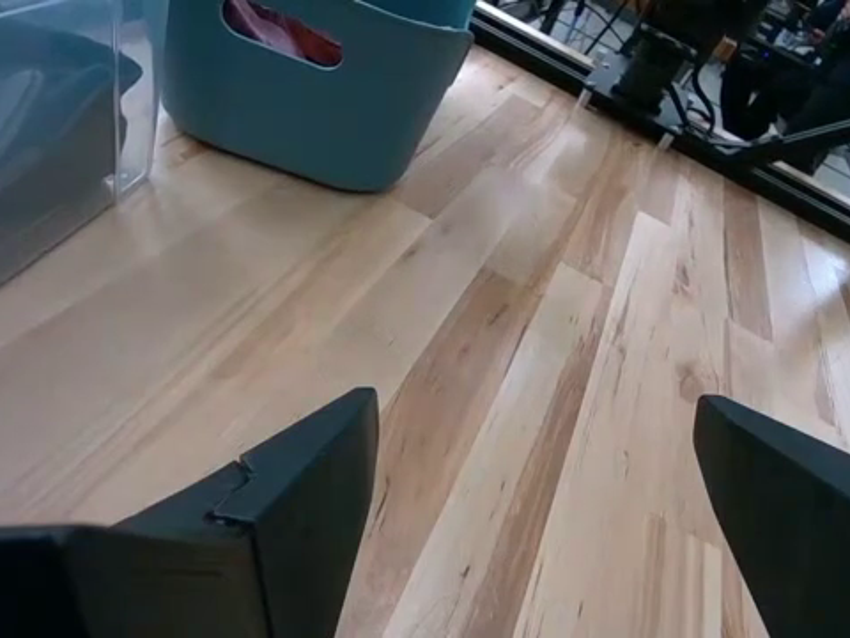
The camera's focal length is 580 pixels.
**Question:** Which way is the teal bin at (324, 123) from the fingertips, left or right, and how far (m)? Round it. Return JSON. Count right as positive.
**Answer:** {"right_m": -0.12}

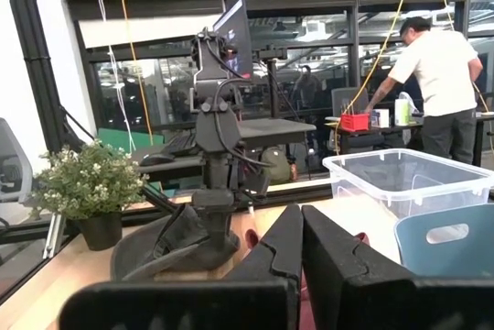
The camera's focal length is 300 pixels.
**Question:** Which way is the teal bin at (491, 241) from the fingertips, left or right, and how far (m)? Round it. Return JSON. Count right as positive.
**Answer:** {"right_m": 0.27}

